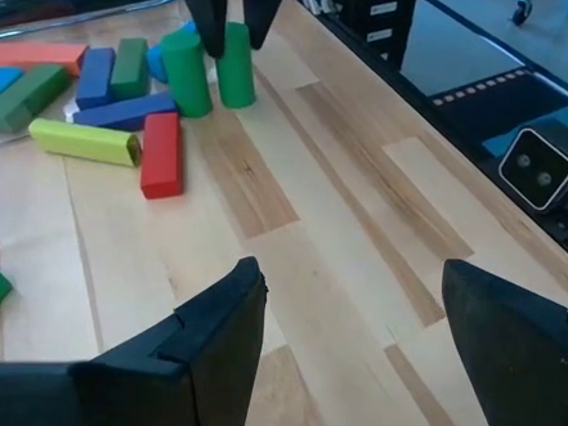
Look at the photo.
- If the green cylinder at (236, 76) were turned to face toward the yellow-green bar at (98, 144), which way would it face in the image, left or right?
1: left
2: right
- 1: left
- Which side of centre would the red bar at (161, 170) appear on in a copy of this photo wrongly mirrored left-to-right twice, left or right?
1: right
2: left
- 2: left
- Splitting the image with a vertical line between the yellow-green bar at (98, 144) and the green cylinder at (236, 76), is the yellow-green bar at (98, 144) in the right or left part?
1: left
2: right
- 1: left
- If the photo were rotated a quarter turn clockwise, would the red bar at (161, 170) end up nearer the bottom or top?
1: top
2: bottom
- 1: top
